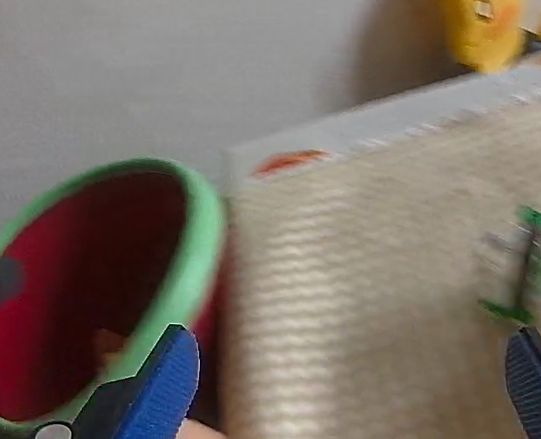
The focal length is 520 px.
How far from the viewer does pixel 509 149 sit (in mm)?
318

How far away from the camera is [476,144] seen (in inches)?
13.00

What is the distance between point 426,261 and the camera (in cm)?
29.4

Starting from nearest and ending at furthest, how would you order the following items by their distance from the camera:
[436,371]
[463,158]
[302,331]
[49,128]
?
[436,371] < [302,331] < [463,158] < [49,128]

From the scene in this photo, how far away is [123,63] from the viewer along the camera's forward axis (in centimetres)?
54.4

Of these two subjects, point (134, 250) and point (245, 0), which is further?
point (245, 0)

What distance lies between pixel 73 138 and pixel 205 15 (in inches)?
8.09

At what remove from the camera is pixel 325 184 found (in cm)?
35.5

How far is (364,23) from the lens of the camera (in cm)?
67.7

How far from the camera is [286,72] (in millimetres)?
664

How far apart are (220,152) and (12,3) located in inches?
13.27

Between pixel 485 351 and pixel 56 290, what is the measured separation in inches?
14.93

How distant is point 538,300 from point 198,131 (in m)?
0.498

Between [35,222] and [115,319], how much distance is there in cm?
13.3

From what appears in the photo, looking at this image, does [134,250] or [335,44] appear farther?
[335,44]

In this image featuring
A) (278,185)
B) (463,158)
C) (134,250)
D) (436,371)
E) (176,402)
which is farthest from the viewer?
(134,250)

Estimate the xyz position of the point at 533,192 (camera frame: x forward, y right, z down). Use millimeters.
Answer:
(292, 162, -16)

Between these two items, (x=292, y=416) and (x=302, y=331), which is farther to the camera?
(x=302, y=331)

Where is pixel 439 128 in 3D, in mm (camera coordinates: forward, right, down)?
(352, 120, -66)

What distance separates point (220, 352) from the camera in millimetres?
302

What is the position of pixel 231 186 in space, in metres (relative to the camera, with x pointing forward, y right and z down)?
(0.387, -0.029, -0.024)

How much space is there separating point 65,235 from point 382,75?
0.520 meters

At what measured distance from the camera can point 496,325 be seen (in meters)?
0.253
